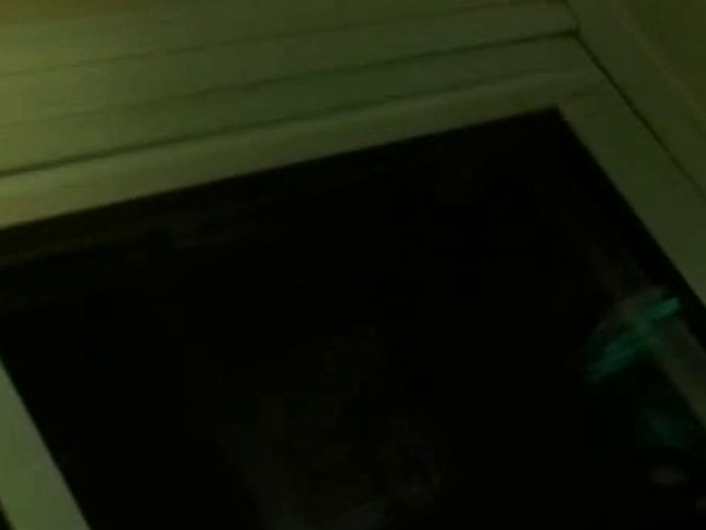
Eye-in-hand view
What's the straight distance from point [78, 100] over to point [57, 7]? Use metres. Answer in JSON. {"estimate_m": 0.030}
What's the straight distance from point [57, 30] over to point [628, 169]? Use metres. Answer in JSON. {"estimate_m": 0.224}
What's the straight distance from point [314, 27] over to point [372, 82]? Use metres. Answer in JSON. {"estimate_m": 0.028}
Tell me how far into the scene point [78, 100] sits, measured from the camera. Use metres. Answer in JSON. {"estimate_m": 0.396}
Point [372, 82] is how far from the camera? Use metres. Answer in JSON. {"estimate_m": 0.445}
